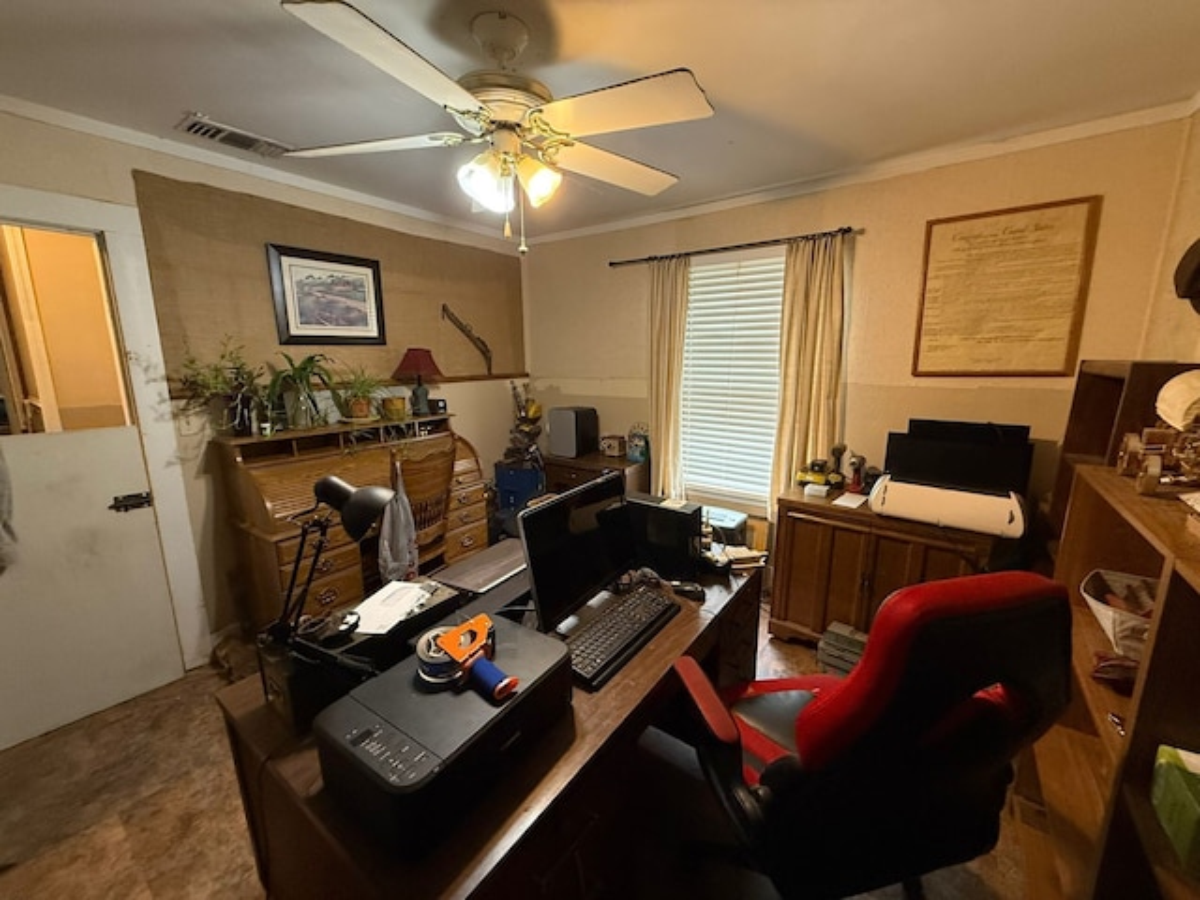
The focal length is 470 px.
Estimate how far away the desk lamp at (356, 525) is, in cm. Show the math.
Edges: (356, 486), (274, 642)
Real size ≈ 39.9 cm
Size in pixels = sqrt((356 - 274)^2 + (642 - 486)^2) = 176 px
Depth = focal length * real size / size in pixels = 470 * 39.9 / 176 = 106.6 cm
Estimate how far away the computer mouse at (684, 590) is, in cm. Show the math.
Edges: (670, 586), (706, 594)
Real size ≈ 12.6 cm
Size in pixels = sqrt((706 - 670)^2 + (594 - 586)^2) = 37 px
Depth = focal length * real size / size in pixels = 470 * 12.6 / 37 = 160.1 cm
